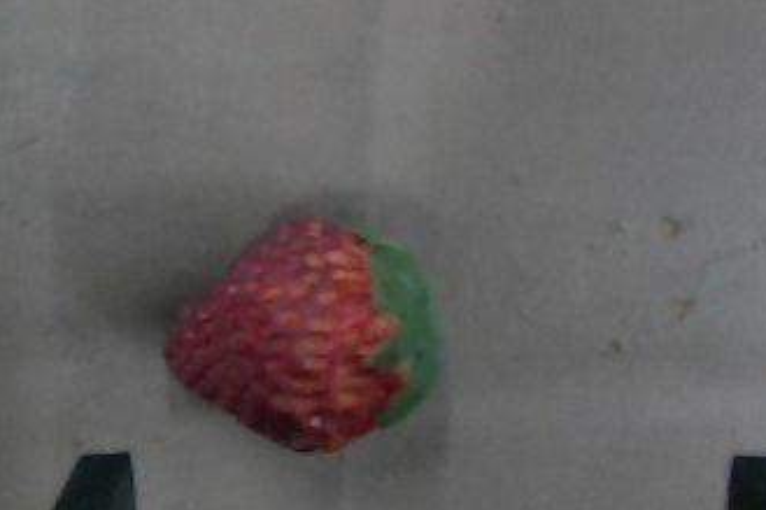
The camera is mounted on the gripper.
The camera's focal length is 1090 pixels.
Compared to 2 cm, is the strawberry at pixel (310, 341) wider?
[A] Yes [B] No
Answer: [A]
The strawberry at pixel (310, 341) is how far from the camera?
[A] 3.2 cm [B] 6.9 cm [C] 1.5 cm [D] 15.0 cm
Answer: [D]
